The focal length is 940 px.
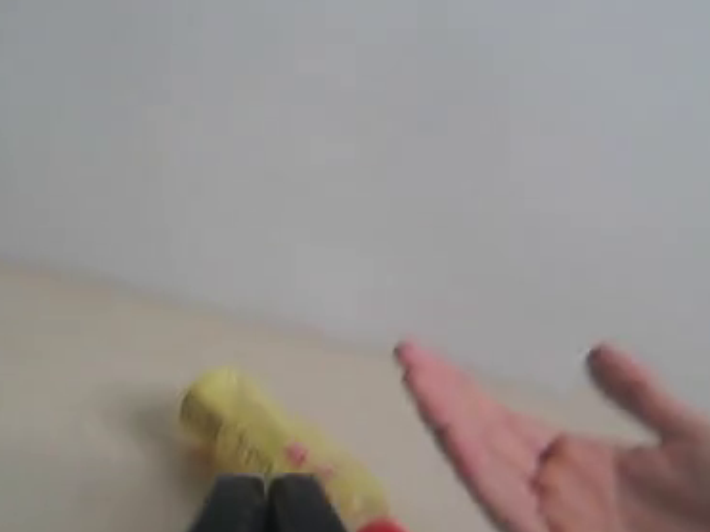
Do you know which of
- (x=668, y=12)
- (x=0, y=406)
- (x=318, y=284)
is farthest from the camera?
(x=318, y=284)

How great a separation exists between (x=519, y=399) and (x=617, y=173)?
0.193 meters

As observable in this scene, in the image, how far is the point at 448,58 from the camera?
67.0cm

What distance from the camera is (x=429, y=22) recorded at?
0.664 metres

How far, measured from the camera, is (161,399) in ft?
2.347

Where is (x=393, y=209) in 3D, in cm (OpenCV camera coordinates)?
(2.9, -4.4, 73.5)

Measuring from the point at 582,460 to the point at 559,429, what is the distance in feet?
1.173

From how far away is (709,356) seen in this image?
0.692 metres

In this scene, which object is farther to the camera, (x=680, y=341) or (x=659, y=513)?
(x=680, y=341)

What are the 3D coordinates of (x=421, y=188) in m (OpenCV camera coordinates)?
(0.050, -0.058, 0.719)

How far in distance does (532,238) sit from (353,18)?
0.205m

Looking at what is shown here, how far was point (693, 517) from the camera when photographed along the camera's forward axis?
1.111 ft

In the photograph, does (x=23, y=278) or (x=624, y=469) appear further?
(x=23, y=278)

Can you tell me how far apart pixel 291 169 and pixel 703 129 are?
0.297 meters

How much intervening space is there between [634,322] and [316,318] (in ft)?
0.834

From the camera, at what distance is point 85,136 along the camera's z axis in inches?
32.26

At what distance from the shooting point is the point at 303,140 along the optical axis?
0.739 metres

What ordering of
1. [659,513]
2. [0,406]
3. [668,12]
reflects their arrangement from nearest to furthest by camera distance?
[659,513], [668,12], [0,406]

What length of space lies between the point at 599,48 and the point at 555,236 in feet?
0.442

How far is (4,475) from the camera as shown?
61.2cm

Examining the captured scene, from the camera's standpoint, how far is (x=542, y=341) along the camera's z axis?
0.735 meters

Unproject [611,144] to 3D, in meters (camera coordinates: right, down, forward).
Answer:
(0.169, -0.081, 0.654)

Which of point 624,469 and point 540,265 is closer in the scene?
point 624,469
